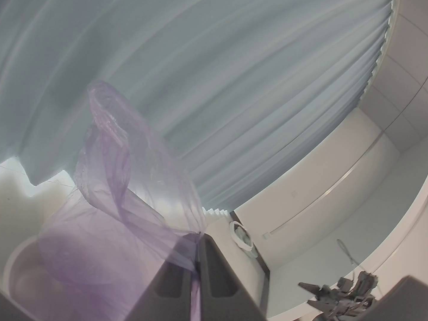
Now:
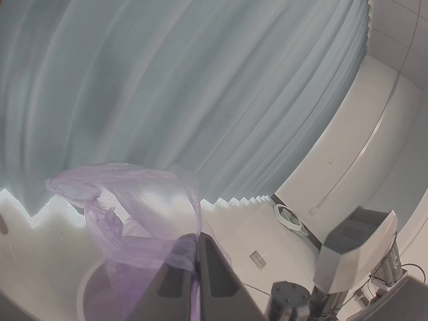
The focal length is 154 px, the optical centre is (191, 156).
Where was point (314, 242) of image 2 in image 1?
[262, 265]
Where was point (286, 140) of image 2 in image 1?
[256, 164]
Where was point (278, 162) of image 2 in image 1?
[243, 182]
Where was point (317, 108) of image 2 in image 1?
[294, 142]
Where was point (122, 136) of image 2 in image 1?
[91, 116]
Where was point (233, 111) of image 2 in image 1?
[210, 122]
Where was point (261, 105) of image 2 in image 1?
[240, 124]
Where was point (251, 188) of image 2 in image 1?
[212, 200]
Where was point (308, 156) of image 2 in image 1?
[274, 183]
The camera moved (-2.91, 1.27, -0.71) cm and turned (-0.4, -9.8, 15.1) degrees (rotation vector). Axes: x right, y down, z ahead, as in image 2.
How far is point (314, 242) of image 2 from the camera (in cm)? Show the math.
Match in image 1: (262, 265)
Lens distortion: too large to triangulate
Depth ≈ 153.4 cm
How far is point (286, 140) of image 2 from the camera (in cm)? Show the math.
Match in image 1: (256, 164)
Lens distortion: too large to triangulate
Depth ≈ 105.3 cm
